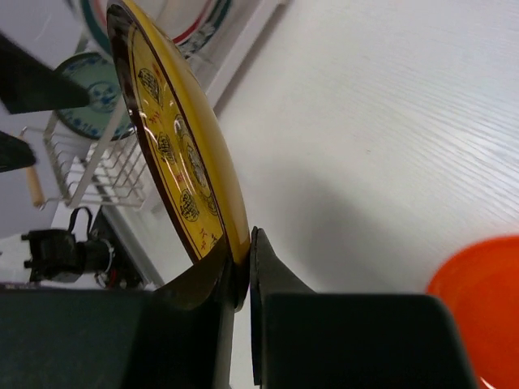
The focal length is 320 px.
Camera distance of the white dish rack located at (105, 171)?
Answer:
It's roughly 657 mm from the lens.
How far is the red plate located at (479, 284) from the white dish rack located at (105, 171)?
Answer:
Close to 653 mm.
